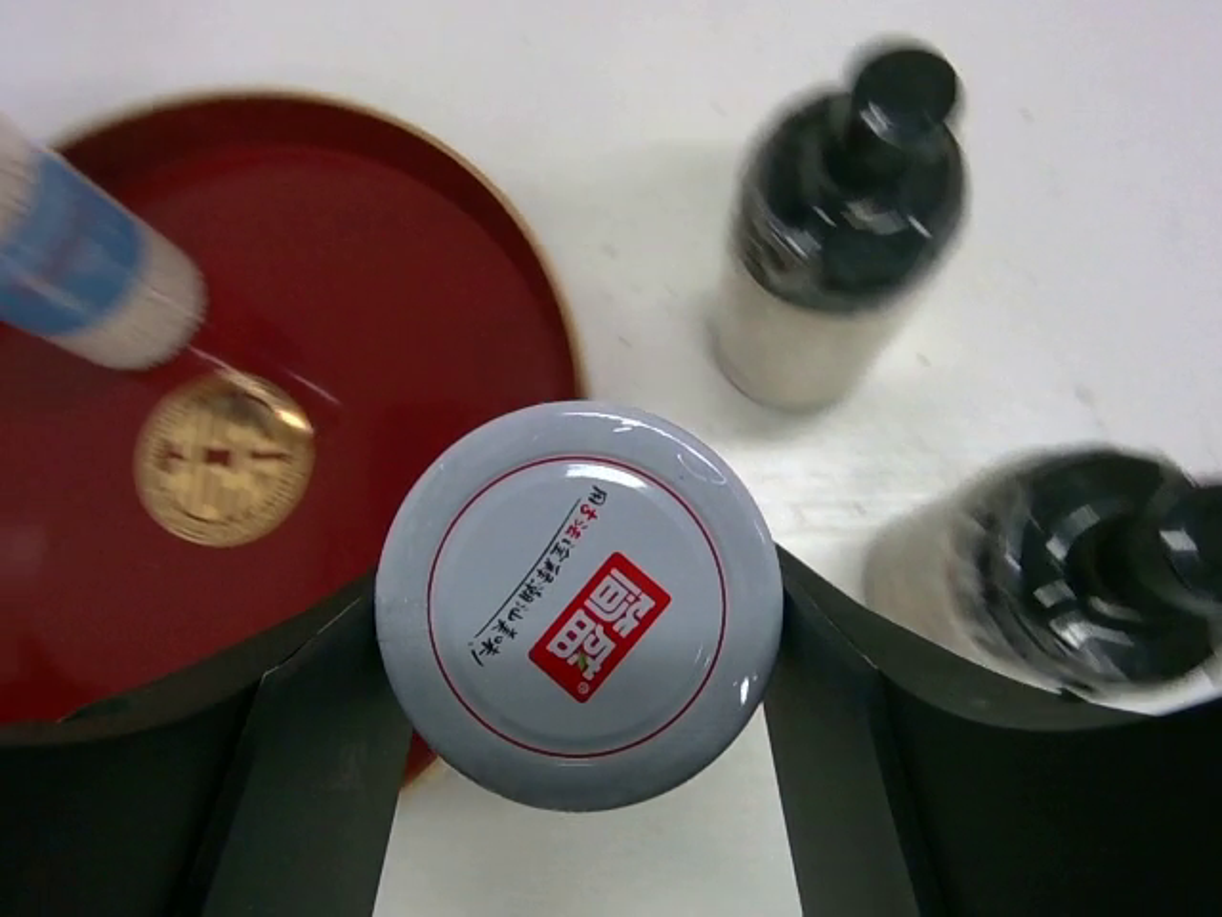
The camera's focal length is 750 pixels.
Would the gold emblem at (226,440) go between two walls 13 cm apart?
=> yep
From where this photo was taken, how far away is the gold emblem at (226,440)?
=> 0.301 m or so.
